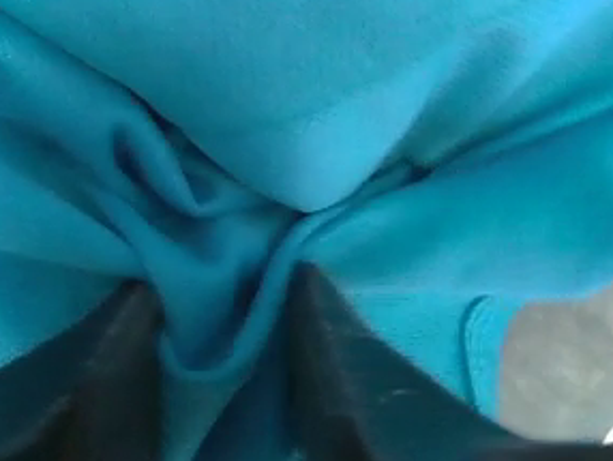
How much distance separates the camera from the spot at pixel (61, 28)? Give it in centimetres. Just the number. Answer: 11.3
How much distance separates the camera from the spot at pixel (485, 206)? Give it in centimetres. Just the number. Answer: 13.6
How much distance separates the camera from the spot at pixel (43, 266)? Give it in centimetres. Just the number. Answer: 13.3
How much distance separates the camera from the spot at pixel (230, 440)? Give it in centimetres. Just the number. Answer: 13.9
